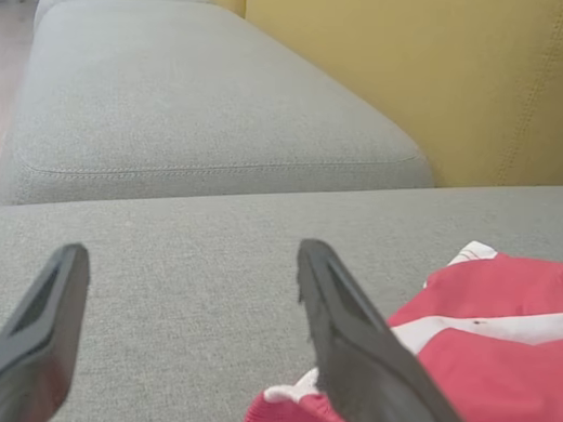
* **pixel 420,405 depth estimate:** 7.4 cm
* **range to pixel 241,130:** 66.8 cm
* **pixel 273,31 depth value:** 137.3 cm
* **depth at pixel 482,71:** 72.0 cm
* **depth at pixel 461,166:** 76.6 cm
